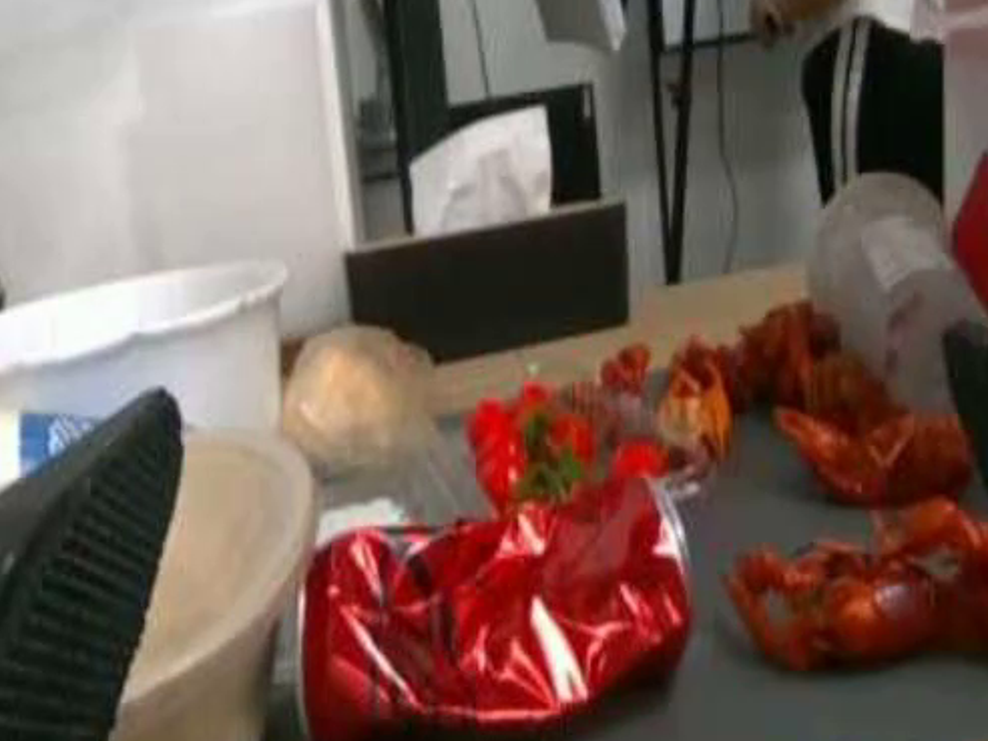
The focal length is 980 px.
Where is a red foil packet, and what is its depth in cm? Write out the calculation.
Pixel: (486, 625)
Edge pixels: (302, 660), (688, 584)
Apparent span = sqrt((688 - 302)**2 + (660 - 584)**2) = 393 px
Physical span ~ 12.5 cm
Depth = focal length * physical span / apparent span = 980 * 12.5 / 393 = 31.2 cm
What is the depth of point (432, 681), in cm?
30.9
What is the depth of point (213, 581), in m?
0.366
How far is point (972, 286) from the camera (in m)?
0.548
